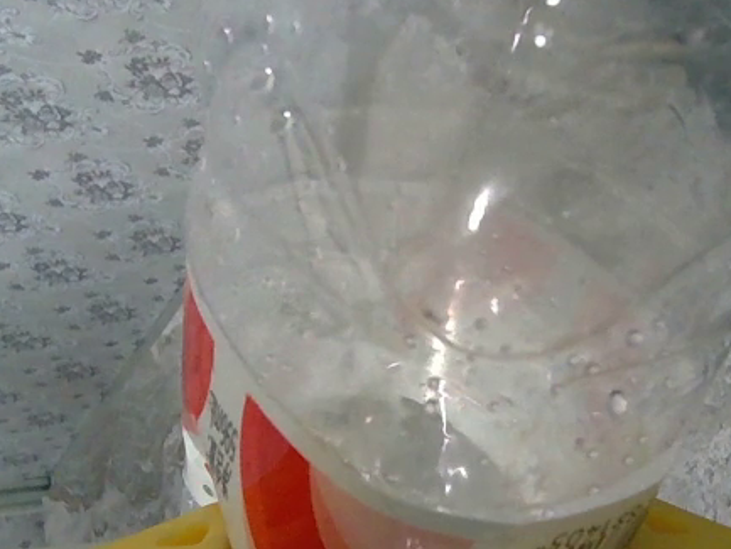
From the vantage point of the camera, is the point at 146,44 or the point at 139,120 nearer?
the point at 146,44

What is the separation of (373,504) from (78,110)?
1.631ft

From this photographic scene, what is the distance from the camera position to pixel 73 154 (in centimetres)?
50.8

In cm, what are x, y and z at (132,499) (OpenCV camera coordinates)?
(-23.7, 23.0, 68.6)

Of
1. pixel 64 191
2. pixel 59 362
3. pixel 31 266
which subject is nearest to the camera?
pixel 64 191

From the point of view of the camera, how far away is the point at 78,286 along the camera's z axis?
636 millimetres

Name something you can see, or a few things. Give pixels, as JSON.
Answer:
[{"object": "red-label bottle", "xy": [463, 282]}]

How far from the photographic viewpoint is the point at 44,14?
16.35 inches

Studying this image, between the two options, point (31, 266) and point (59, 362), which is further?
point (59, 362)

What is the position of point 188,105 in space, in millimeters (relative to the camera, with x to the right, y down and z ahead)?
(-131, -126, 504)

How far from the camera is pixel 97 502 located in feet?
2.50

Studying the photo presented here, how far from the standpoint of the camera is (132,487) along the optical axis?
2.259 feet

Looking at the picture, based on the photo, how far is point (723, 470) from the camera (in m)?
0.25

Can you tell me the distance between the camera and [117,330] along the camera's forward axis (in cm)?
71.6

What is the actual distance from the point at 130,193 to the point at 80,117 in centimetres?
9.0

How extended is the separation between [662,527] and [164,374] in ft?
2.05

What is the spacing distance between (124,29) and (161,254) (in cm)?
24.5

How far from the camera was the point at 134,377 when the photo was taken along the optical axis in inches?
28.15
